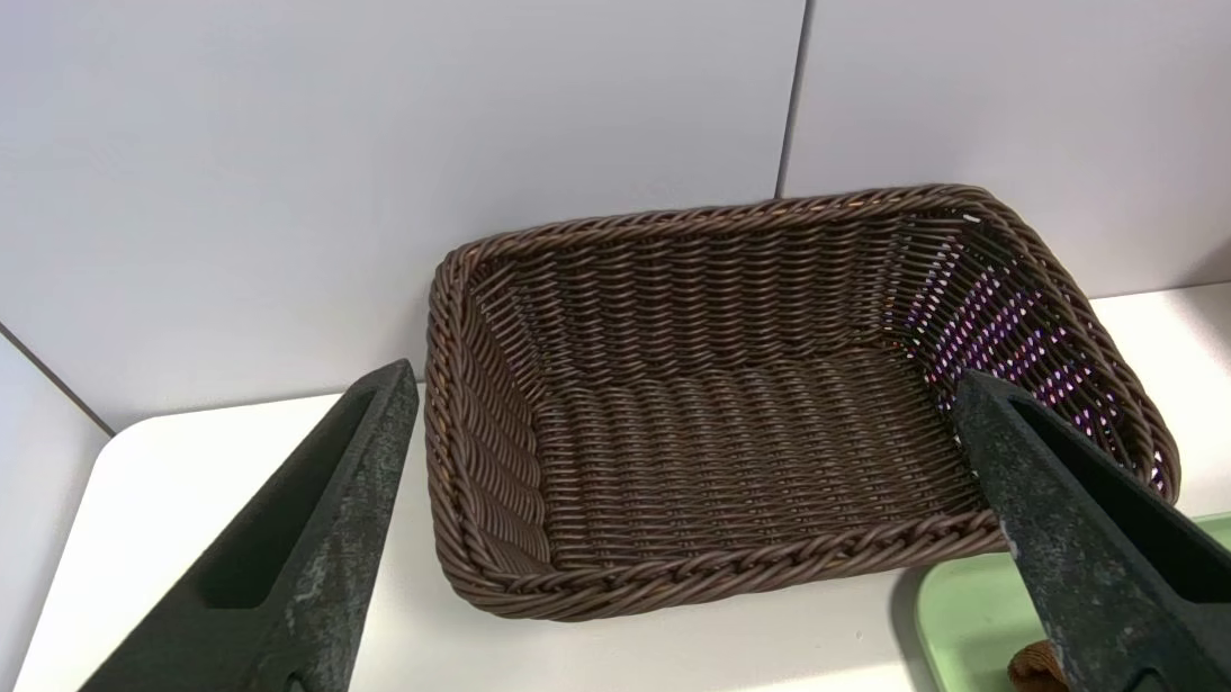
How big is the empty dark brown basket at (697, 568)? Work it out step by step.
True size: about 29.8 cm
Edge pixels: (426, 446), (1108, 333)
Size in the image = sqrt((1108 - 426)^2 + (446 - 333)^2) = 691 px
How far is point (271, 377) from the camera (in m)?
0.424
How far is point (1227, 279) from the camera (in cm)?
47.8
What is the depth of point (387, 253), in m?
0.366
